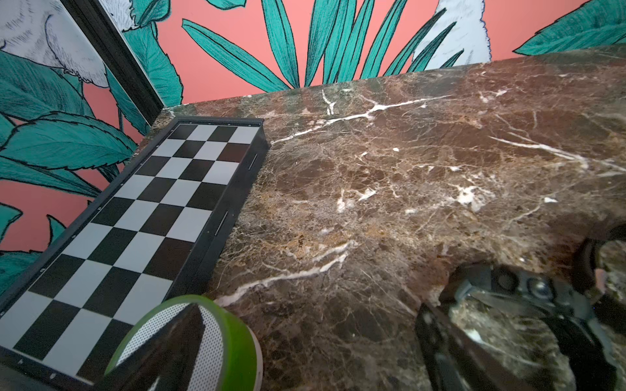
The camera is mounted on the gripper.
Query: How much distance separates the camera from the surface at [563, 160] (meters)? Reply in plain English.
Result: In camera coordinates, the surface at [563, 160] has a depth of 0.222 m.
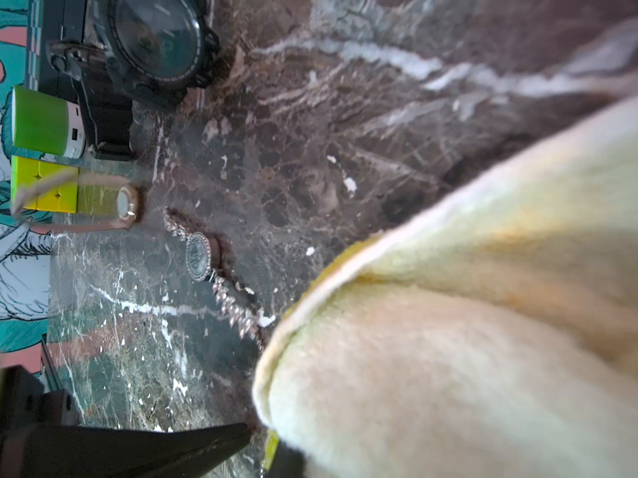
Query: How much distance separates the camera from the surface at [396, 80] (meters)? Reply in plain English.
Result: In camera coordinates, the surface at [396, 80] has a depth of 0.087 m.
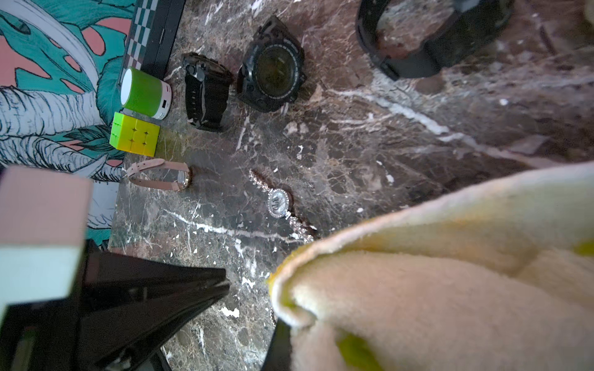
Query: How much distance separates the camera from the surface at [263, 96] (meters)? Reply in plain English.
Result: In camera coordinates, the surface at [263, 96] has a depth of 0.175 m.
